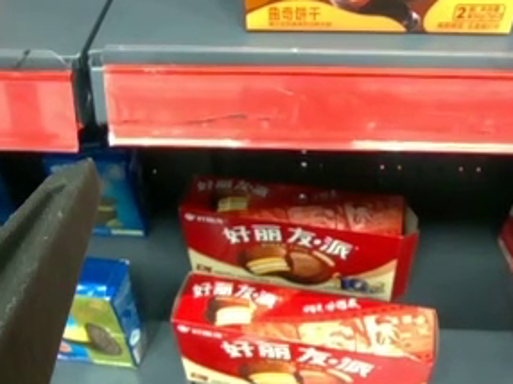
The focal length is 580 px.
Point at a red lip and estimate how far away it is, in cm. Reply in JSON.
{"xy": [469, 112], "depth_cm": 28.4}
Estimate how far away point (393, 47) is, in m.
0.277
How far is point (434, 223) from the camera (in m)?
0.685
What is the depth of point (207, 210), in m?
0.565
